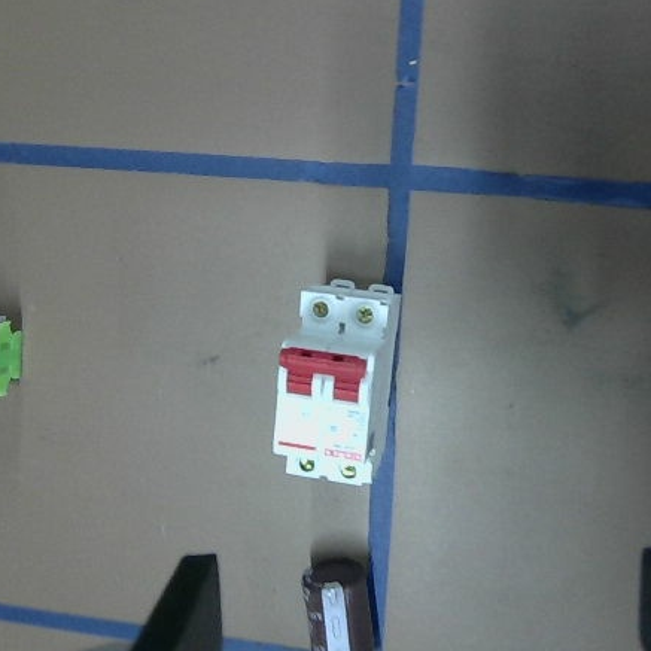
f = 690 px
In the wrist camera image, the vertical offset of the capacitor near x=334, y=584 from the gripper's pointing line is 7.8 cm down.
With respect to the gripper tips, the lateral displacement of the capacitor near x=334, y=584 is 2.9 cm left.
